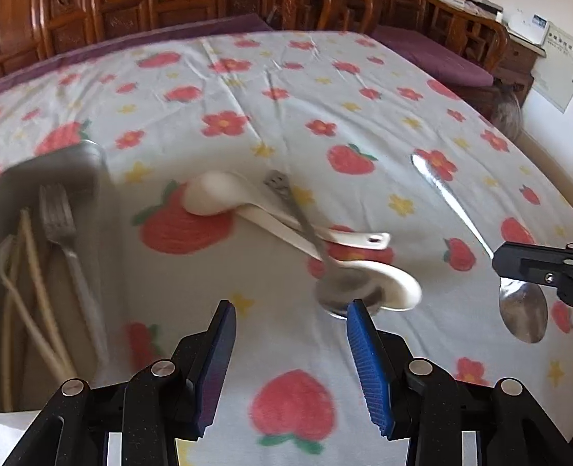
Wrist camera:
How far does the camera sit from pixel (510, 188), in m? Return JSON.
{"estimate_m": 0.322}
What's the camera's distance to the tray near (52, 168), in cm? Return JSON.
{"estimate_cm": 21.8}
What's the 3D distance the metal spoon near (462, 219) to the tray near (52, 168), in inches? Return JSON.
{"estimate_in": 15.2}
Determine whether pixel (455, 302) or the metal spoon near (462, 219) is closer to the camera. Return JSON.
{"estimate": "pixel (455, 302)"}
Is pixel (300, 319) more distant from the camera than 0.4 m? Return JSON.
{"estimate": false}
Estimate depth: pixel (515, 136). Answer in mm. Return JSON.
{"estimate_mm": 1401}
